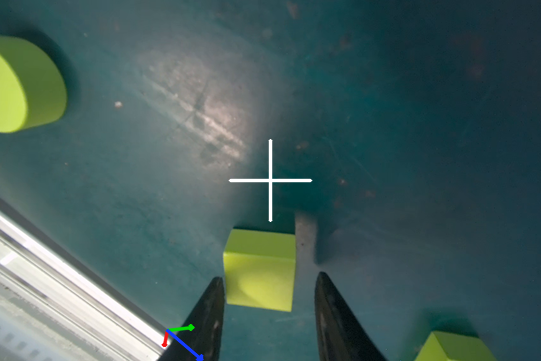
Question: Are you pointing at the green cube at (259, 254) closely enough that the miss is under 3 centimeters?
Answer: yes

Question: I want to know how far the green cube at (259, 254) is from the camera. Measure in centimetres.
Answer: 8.7

